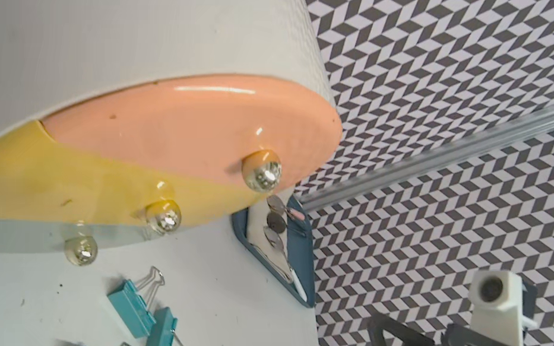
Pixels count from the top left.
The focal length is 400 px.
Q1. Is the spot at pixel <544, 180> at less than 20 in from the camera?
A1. no

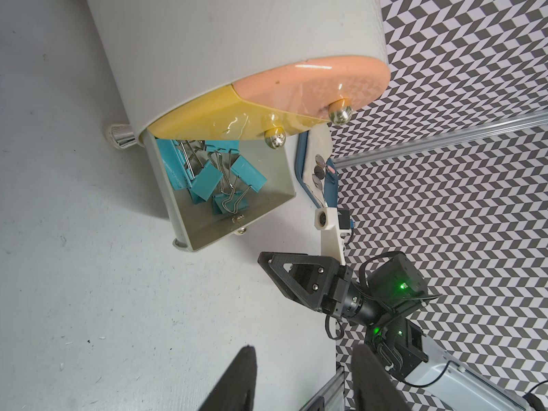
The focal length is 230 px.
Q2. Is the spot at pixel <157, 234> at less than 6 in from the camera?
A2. no

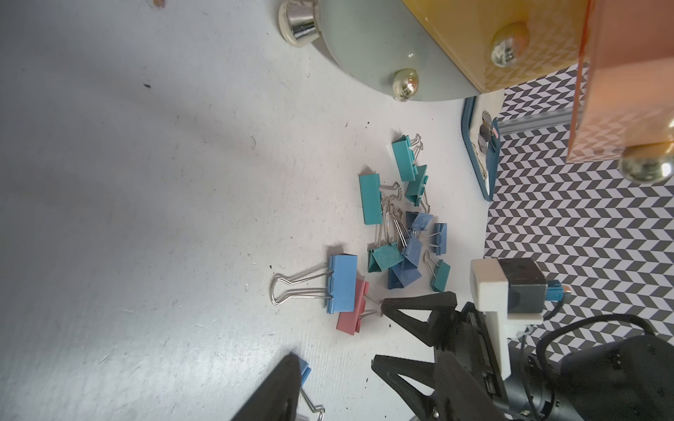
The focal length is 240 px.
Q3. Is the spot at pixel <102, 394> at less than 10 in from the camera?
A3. yes

